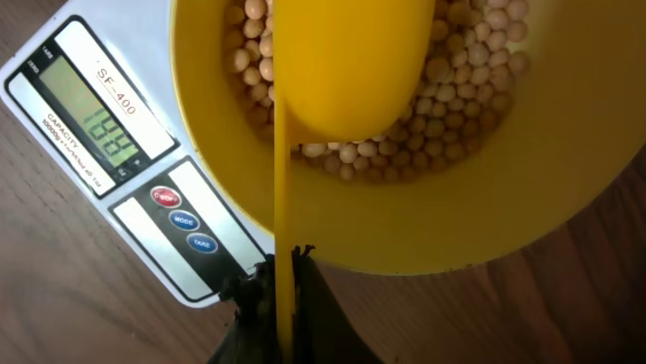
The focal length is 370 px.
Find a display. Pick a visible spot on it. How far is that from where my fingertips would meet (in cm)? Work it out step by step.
Where the fingertips would meet: pixel (274, 292), depth ~ 9.5 cm
Display: pixel (76, 98), depth ~ 16.4 cm
Ahead = object depth - fingertip depth = 16.4 - 9.5 = 6.9 cm
Right of the fingertips ~ -8.8 cm
Down from the fingertips ~ -6.0 cm
Total distance = sqrt(ahead**2 + right**2 + down**2) = sqrt(6.9**2 + (-8.8)**2 + (-6.0)**2) = 12.7 cm
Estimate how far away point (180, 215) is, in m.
0.178
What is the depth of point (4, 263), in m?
0.216
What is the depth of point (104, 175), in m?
0.177
